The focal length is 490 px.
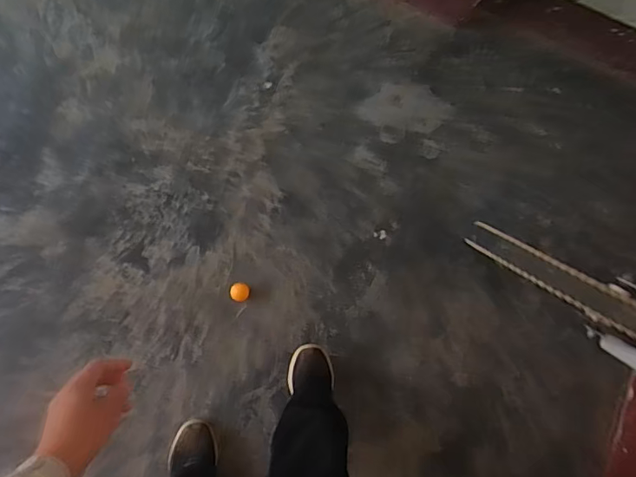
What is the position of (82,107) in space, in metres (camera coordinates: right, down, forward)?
(-0.525, -0.294, 1.095)

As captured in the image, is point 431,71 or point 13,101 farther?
point 431,71

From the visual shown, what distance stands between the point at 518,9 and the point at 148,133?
37.22 inches

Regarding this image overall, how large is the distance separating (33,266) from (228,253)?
41.7cm

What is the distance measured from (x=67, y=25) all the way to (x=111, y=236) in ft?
1.601

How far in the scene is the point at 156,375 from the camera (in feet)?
3.537

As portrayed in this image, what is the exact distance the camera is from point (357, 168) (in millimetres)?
1169

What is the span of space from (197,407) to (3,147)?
0.709 metres

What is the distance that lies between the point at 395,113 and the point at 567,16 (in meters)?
0.473

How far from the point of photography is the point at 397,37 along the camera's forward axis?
4.006 feet

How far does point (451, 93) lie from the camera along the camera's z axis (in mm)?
1247

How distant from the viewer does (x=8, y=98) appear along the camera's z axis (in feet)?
3.508

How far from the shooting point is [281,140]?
1152mm

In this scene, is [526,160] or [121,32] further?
[526,160]

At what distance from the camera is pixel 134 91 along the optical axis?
112.1cm

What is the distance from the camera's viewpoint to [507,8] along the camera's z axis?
120.7 centimetres

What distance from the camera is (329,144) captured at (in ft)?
3.818

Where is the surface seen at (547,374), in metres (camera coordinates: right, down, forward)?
(0.583, 0.346, 1.243)

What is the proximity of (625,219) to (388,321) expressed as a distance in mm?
708

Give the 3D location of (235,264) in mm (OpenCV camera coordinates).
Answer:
(-189, 61, 1126)
